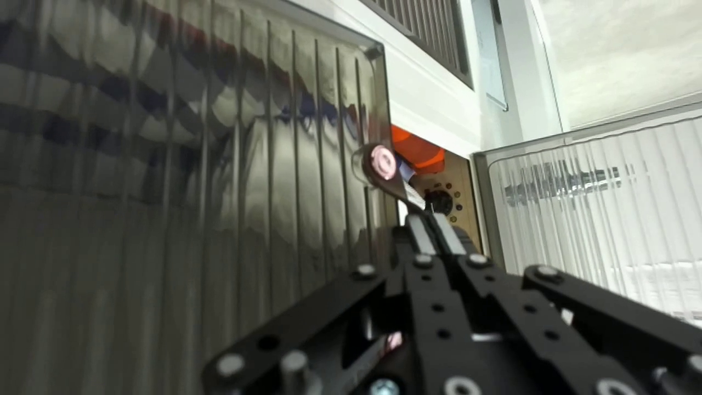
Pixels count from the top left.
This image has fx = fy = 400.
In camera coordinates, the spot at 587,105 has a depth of 263 centimetres.
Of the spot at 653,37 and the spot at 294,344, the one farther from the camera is the spot at 653,37.
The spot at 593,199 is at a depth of 32 centimetres.
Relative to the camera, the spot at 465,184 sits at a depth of 36 centimetres.
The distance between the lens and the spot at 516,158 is 35 centimetres.
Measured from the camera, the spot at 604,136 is 32 centimetres away.
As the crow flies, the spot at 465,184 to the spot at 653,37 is 229 centimetres.
